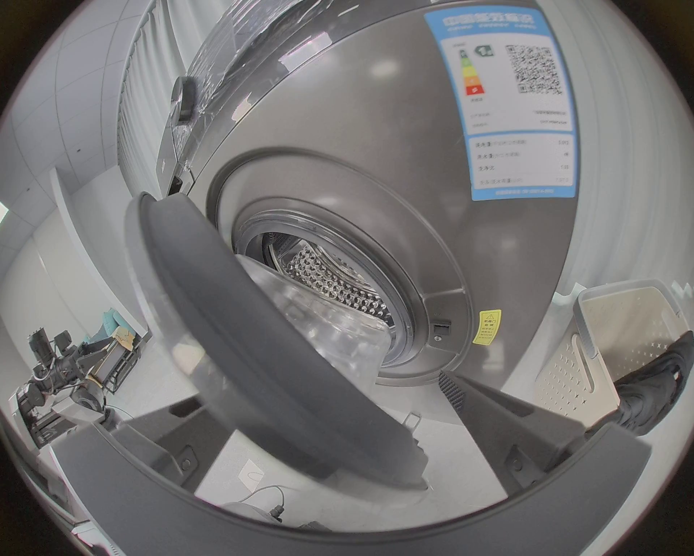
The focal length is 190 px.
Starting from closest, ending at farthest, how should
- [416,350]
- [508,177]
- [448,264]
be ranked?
[508,177] < [448,264] < [416,350]

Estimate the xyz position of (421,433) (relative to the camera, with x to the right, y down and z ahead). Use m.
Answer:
(0.212, 0.445, 0.420)

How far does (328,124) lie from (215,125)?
130 mm

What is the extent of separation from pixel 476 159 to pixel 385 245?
92 millimetres

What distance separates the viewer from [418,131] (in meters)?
0.083

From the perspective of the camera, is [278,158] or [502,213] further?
[278,158]

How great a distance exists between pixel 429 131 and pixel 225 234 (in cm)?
31.3

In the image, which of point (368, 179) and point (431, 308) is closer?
point (368, 179)

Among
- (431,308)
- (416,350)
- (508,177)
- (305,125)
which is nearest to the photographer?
(508,177)

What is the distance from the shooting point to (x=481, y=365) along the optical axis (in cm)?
18.2

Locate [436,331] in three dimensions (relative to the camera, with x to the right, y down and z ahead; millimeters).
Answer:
(97, 59, 189)

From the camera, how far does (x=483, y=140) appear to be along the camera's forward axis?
7.1 centimetres

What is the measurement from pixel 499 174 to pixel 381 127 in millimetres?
72

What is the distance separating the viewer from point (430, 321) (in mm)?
185

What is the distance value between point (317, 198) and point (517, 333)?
220 millimetres

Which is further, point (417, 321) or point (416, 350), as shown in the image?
point (416, 350)

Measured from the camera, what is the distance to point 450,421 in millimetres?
388

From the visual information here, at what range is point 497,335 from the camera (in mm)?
146

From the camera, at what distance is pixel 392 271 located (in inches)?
6.70

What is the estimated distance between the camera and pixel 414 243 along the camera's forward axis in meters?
0.136

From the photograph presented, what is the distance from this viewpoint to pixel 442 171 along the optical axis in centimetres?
9.2

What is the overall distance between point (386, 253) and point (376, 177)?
65mm

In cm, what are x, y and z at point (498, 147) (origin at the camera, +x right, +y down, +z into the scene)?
(7.9, -6.8, 6.9)
